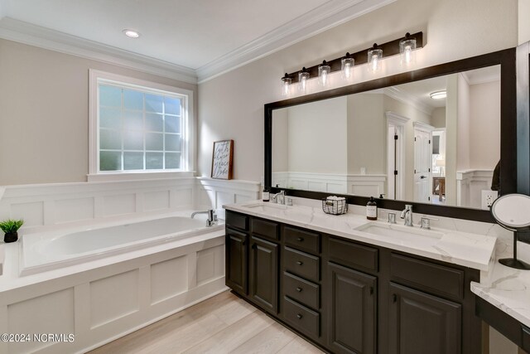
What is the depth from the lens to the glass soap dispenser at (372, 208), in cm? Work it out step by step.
Opposite edges: (371, 196), (372, 220)
True span across the line of sight ≈ 17.8 cm
Apparent span = √((372 − 371)² + (220 − 196)²) = 24 px
Focal length ≈ 260 px
Depth = focal length × true span ÷ apparent span = 260 × 17.8 ÷ 24 = 192.8 cm
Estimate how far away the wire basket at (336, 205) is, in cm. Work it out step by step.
Opposite edges: (322, 207), (347, 206)
True span across the line of sight ≈ 21.2 cm
Apparent span = √((347 − 322)² + (207 − 206)²) = 25 px
Depth = focal length × true span ÷ apparent span = 260 × 21.2 ÷ 25 = 220.5 cm
